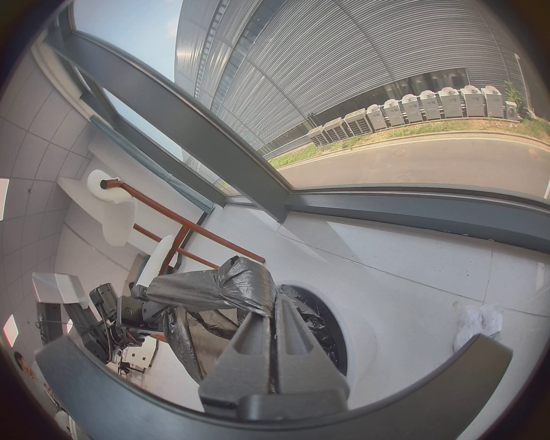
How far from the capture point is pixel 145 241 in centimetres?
207.5

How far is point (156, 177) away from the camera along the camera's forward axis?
7.118 feet

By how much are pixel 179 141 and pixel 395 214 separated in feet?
2.48

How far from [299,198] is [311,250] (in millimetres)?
254

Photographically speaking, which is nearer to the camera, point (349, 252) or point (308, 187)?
point (349, 252)

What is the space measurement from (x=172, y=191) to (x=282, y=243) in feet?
8.53

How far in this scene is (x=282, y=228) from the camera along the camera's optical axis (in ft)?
2.46

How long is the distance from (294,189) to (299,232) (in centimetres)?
23.1

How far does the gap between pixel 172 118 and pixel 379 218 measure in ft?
2.65

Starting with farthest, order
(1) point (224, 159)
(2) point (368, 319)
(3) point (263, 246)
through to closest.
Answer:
(3) point (263, 246)
(1) point (224, 159)
(2) point (368, 319)

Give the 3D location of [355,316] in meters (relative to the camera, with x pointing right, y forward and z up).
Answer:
(0.205, 0.305, -0.241)

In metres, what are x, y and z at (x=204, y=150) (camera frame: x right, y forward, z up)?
(-0.277, 0.528, 0.280)

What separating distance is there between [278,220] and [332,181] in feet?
1.12

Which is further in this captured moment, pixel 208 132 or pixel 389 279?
pixel 208 132

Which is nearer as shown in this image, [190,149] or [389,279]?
[389,279]

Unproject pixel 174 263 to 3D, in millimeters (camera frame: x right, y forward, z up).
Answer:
(-1849, 2422, -805)

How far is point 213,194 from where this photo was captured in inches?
76.61

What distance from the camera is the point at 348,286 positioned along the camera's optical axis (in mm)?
366

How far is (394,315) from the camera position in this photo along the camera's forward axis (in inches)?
9.47

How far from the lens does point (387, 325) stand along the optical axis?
23.9 cm

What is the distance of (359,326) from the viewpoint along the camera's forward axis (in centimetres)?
28.2

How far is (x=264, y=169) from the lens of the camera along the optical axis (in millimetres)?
672

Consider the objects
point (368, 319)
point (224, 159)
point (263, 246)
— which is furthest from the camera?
point (263, 246)
